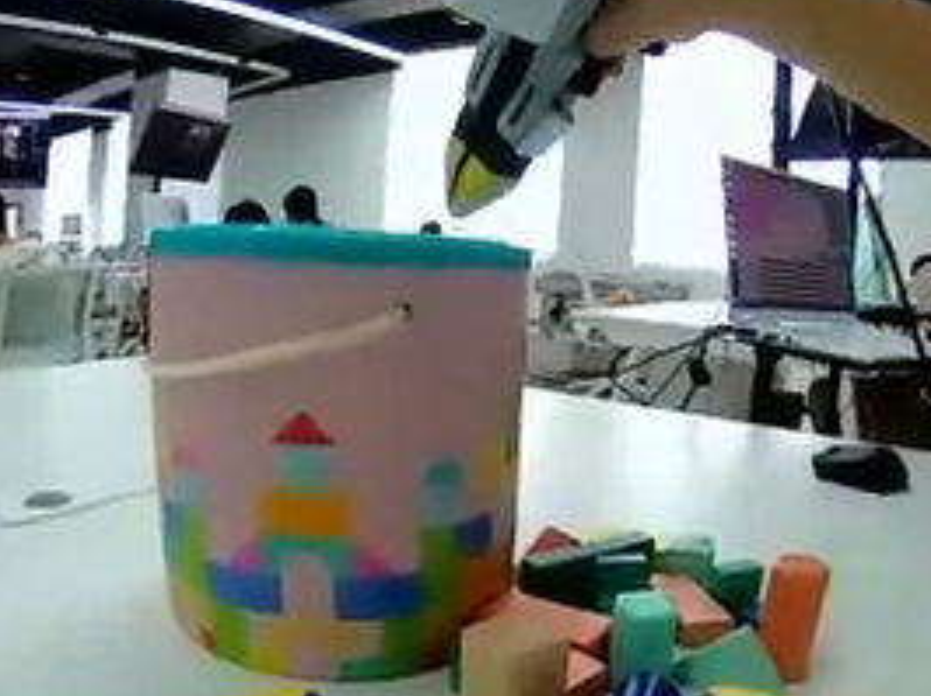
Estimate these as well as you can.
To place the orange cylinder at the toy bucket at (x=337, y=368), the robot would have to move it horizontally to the left in the image.
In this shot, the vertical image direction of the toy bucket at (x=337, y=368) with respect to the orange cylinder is up.
